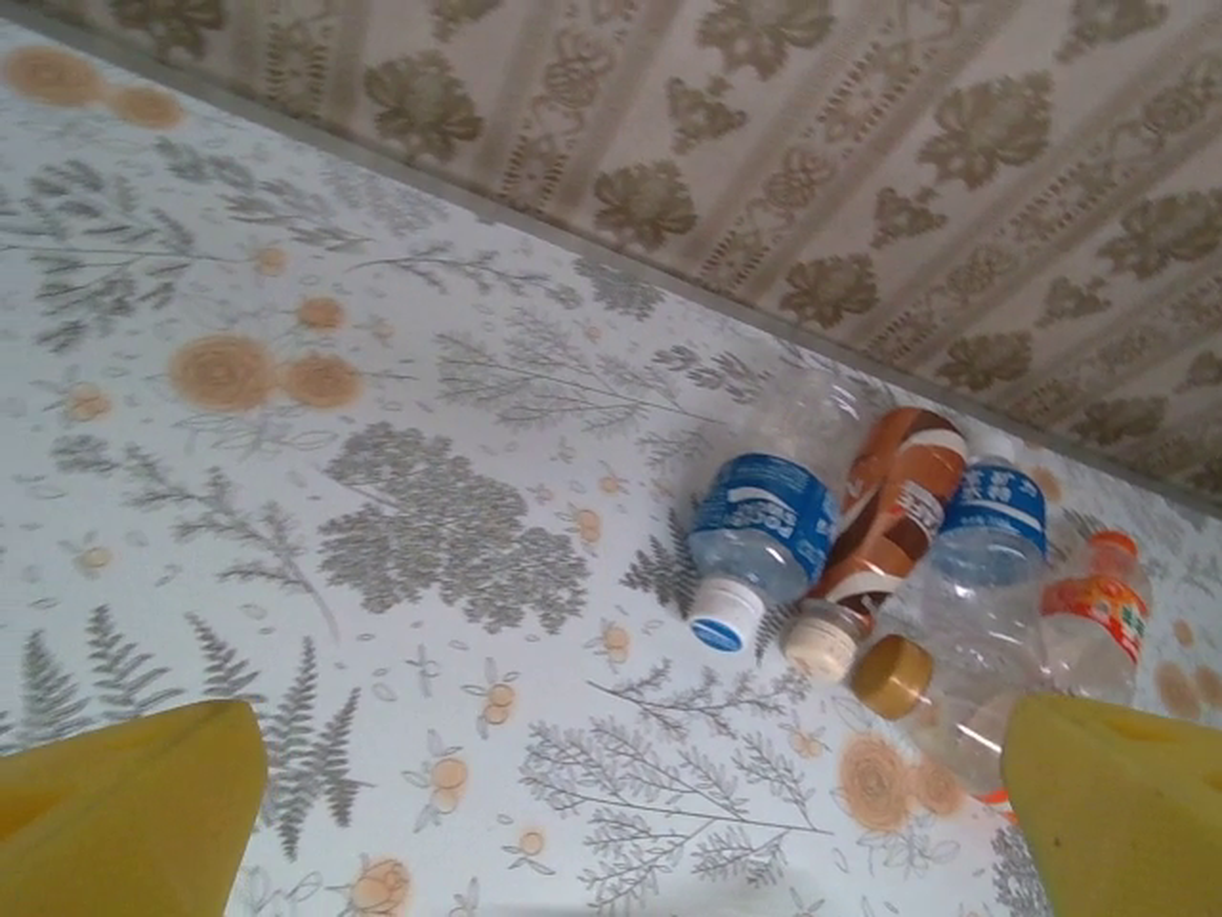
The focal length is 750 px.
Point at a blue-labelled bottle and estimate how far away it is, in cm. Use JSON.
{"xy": [760, 535], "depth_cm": 33.8}
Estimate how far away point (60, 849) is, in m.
0.062
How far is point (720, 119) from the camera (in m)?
0.410
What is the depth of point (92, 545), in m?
0.278
